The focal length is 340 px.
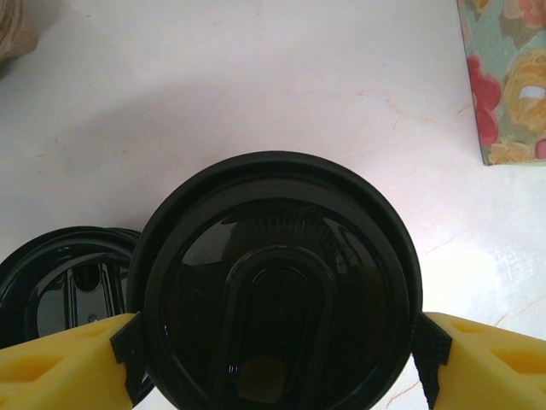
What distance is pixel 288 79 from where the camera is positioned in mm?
205

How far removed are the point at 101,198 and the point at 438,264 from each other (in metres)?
0.214

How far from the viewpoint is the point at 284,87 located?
205mm

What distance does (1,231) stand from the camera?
206mm

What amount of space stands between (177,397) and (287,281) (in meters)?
0.044

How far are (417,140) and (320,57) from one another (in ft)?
0.259

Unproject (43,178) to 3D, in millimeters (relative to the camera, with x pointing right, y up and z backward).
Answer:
(-142, 16, -205)

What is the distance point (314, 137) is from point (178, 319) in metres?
0.145

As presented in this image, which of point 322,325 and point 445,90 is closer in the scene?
point 322,325

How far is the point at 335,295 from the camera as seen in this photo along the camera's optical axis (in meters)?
0.090

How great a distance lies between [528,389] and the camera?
0.182 feet

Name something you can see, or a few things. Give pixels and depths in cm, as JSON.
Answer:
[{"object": "bag", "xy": [512, 78], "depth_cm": 17.4}, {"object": "pale table", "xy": [255, 84], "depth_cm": 20.5}, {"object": "lids", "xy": [60, 283], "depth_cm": 16.6}, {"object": "cup", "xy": [273, 298], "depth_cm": 8.8}]

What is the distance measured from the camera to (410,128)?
20.7 cm

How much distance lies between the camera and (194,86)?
204 mm

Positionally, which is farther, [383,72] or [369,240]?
[383,72]

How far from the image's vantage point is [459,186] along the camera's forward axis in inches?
8.24

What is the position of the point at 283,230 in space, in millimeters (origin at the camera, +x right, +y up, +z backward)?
(3, -7, -89)
